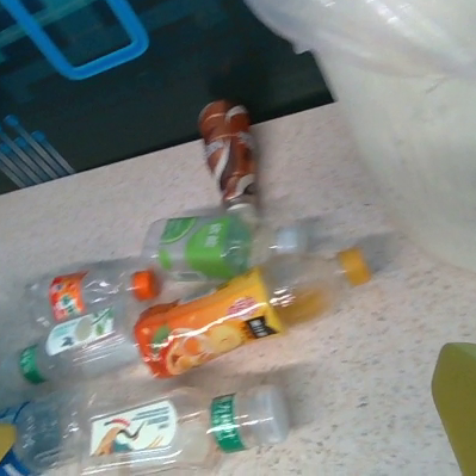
Question: Could you estimate how far the cream bin located at (453, 143) is from the fingertips of the gripper? Measure in cm. Just the number.
Answer: 22.4

Question: On which side, left or right, of the fingers is the orange-labelled bottle located at (209, 334)?
Answer: right

Question: Distance from the jaw tips to the orange-labelled bottle located at (209, 334) along the approach axis? Measure in cm. Just the number.
Answer: 22.5

